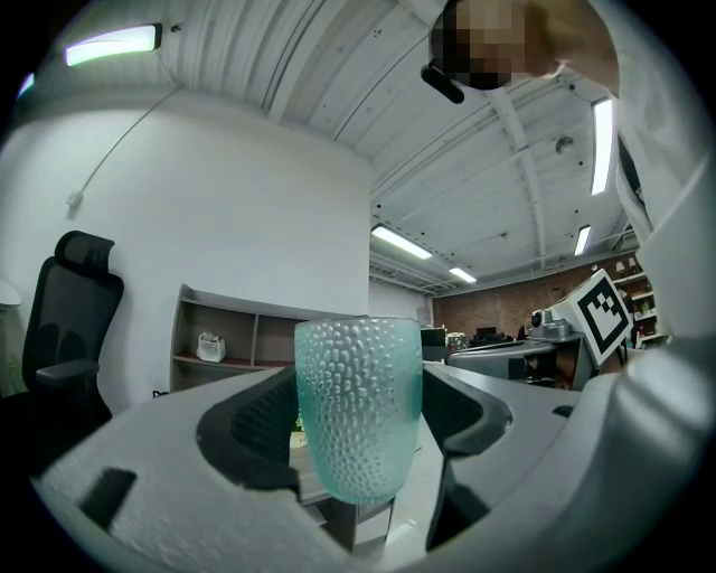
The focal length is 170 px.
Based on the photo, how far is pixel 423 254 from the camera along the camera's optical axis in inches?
102.21

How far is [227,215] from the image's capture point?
699 mm

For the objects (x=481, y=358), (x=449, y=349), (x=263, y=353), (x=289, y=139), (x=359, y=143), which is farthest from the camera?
(x=449, y=349)

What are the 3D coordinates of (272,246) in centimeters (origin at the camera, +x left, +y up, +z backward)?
(45.6, 20.6, -82.0)

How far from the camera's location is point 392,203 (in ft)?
7.14

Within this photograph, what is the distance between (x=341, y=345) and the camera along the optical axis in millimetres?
81

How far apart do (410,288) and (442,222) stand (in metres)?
2.98

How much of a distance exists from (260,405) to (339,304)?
93.3cm

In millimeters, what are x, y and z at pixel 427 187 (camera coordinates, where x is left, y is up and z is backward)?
(-850, 1223, -1842)

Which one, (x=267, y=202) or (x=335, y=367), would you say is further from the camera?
(x=267, y=202)

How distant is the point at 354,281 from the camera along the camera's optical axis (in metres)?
1.09

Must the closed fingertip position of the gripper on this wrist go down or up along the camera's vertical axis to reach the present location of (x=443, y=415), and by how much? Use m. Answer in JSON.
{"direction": "down", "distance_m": 0.020}

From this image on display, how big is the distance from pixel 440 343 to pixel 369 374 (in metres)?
2.98

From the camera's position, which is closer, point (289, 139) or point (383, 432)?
point (383, 432)

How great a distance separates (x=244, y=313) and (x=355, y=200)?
43.22 inches

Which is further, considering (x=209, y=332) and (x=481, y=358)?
(x=209, y=332)

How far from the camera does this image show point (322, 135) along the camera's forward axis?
1204 millimetres

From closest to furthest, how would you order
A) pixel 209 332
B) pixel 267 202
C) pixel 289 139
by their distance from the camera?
1. pixel 209 332
2. pixel 267 202
3. pixel 289 139

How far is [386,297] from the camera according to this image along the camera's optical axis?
4681 millimetres

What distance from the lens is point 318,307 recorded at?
909 millimetres

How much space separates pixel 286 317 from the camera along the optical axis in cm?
68.3

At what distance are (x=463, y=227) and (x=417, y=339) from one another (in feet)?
10.23

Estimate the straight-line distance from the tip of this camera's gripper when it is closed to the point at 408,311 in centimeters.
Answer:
527.8

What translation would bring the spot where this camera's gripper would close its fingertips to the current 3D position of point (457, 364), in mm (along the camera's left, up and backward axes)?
(-89, -25, -36)

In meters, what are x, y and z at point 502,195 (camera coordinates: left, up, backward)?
(-1.914, 1.211, -1.692)

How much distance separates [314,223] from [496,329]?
5.52 metres

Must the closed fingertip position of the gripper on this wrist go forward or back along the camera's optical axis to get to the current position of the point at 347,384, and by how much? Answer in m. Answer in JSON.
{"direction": "back", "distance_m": 0.034}
